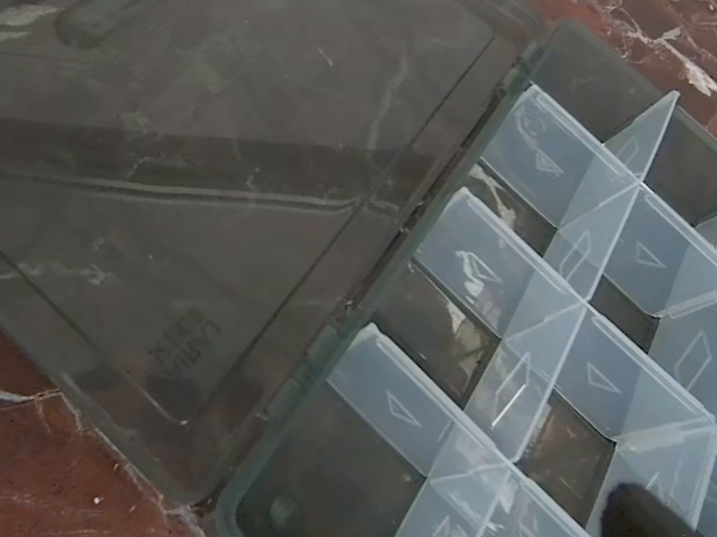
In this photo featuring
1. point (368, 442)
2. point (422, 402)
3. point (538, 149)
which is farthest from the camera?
point (538, 149)

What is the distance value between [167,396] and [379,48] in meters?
0.21

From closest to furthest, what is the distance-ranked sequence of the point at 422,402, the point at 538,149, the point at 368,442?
the point at 422,402 → the point at 368,442 → the point at 538,149

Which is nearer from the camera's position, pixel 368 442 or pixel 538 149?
pixel 368 442

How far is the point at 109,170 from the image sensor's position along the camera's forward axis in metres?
0.27

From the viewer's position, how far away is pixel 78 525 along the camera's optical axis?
0.768 feet

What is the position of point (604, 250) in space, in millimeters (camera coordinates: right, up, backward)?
(100, 10, -302)

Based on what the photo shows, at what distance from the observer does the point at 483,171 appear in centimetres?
36.5

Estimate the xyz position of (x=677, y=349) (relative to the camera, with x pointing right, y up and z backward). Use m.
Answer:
(0.143, -0.030, -0.344)

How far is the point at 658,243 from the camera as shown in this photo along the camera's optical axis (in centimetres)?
34.1

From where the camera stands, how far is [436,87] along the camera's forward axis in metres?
0.37

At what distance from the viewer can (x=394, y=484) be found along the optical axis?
28.5 centimetres

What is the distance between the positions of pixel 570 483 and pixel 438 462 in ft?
0.27

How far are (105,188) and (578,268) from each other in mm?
206

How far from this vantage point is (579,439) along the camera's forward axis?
332 millimetres

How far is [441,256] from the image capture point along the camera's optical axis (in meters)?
0.31

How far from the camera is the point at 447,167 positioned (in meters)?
0.30

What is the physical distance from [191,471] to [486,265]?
0.14m

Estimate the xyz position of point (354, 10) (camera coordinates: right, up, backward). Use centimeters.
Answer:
(-0.3, 13.5, -36.1)

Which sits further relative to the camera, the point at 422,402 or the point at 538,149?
the point at 538,149

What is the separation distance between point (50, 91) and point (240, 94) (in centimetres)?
8.9

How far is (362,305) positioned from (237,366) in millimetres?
56
